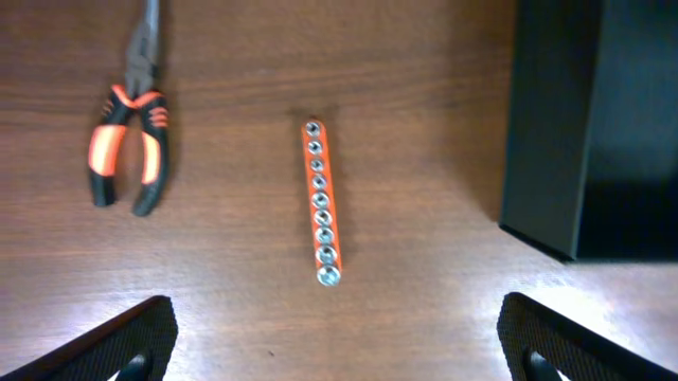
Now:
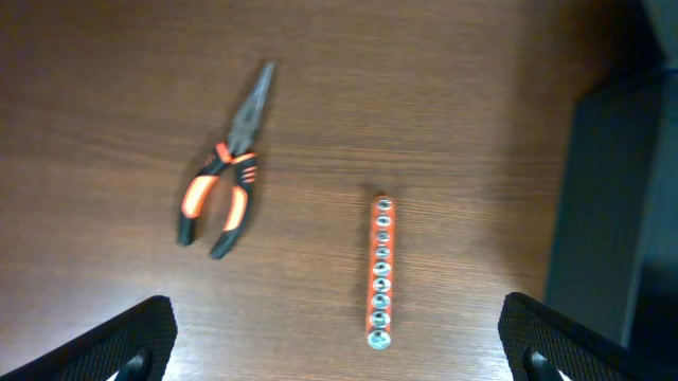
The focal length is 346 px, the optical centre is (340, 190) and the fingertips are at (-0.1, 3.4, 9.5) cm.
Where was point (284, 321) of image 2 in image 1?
[231, 271]
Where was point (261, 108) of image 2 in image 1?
[155, 37]
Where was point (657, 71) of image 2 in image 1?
out of view
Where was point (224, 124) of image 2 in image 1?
[119, 63]
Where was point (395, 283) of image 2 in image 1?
[339, 214]
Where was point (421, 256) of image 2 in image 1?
[365, 182]
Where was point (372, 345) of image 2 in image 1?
[324, 283]
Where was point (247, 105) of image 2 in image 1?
[138, 35]
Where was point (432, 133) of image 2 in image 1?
[359, 40]
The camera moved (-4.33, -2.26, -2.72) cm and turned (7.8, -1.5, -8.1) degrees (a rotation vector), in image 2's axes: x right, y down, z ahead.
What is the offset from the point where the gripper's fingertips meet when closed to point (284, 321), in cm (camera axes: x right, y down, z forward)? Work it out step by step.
Same point in image 1: (231, 271)
Lens distortion: small
With the camera's turn undone = (231, 271) rotated by (-7.8, 1.5, 8.1) degrees = (223, 305)
Parallax in x = 223 - 284 = -61 px
Pixels from centre = 223 - 340 = -117 px
Depth = (focal length * move right - pixels from centre * move ahead) / parallax = (346 * (-4.33) - (-117) * (-2.72)) / (-61) = (-1498.18 - 318.24) / (-61) = -1816.42 / (-61) = 29.8 cm
Right of the camera = (x - centre x) * depth / focal length = (284 - 340) * 29.8 / 346 = -4.8 cm
Down from the camera = (y - centre y) * depth / focal length = (321 - 190) * 29.8 / 346 = 11.3 cm
From the fingertips = (right, down, depth) - fingertips = (-4.8, 11.3, 29.8) - (-0.1, 3.4, 9.5) = (-4.7, 7.9, 20.3) cm
Would closing now pinch that exact spot? no
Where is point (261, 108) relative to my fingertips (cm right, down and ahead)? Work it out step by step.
Same point in image 1: (155, 37)
Lens distortion: small
With the camera's turn undone = (155, 37) rotated by (-7.8, 1.5, 8.1) degrees = (194, 70)
Parallax in x = 194 - 261 = -67 px
Pixels from centre = 194 - 340 = -146 px
Depth = (focal length * move right - pixels from centre * move ahead) / parallax = (346 * (-4.33) - (-146) * (-2.72)) / (-67) = (-1498.18 - 397.12) / (-67) = -1895.3 / (-67) = 28.3 cm
Right of the camera = (x - centre x) * depth / focal length = (261 - 340) * 28.3 / 346 = -6.5 cm
Down from the camera = (y - centre y) * depth / focal length = (108 - 190) * 28.3 / 346 = -6.7 cm
From the fingertips = (right, down, depth) - fingertips = (-6.5, -6.7, 28.3) - (-0.1, 3.4, 9.5) = (-6.4, -10.1, 18.8) cm
Would closing now pinch that exact spot? no
